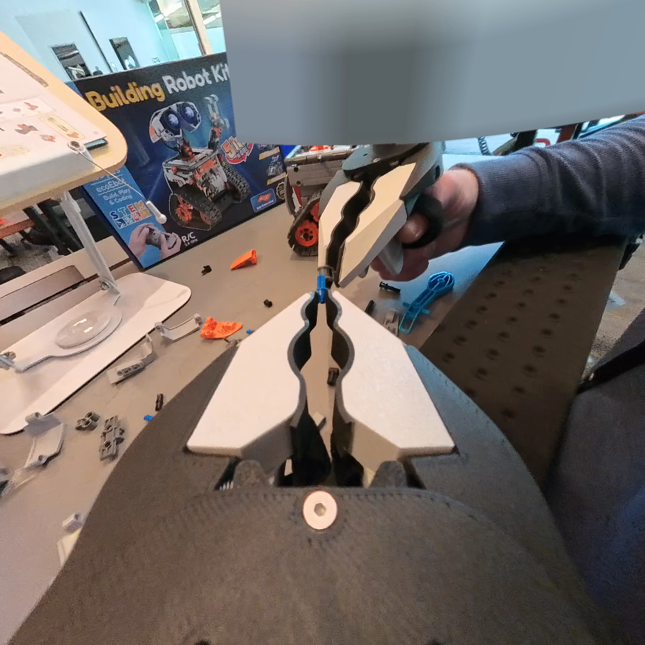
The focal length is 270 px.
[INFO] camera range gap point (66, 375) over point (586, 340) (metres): 0.088
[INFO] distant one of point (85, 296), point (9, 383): point (85, 296)
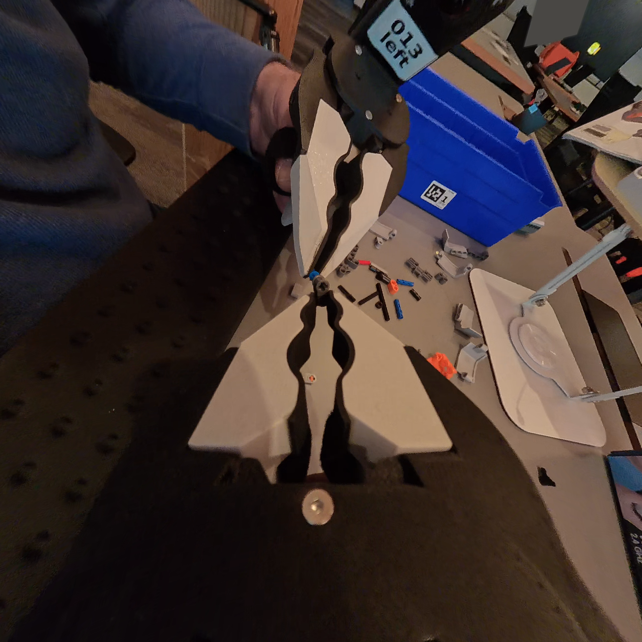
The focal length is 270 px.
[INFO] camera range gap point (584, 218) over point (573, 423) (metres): 0.578
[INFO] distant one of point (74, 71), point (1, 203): point (74, 71)
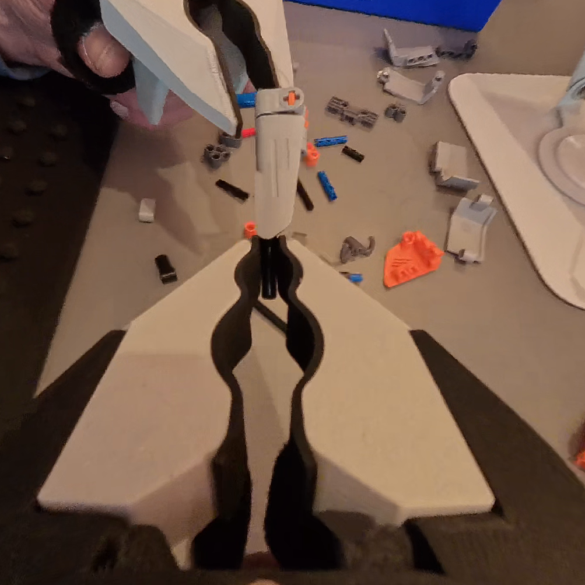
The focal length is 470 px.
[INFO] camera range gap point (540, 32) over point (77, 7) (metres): 0.291
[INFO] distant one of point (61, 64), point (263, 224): point (61, 64)
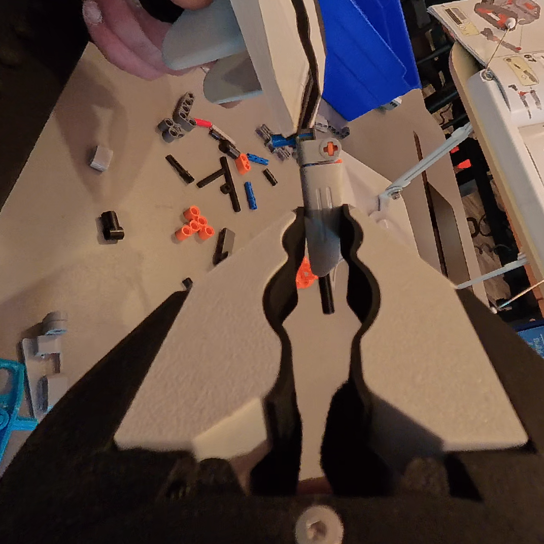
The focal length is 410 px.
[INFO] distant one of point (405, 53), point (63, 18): point (405, 53)
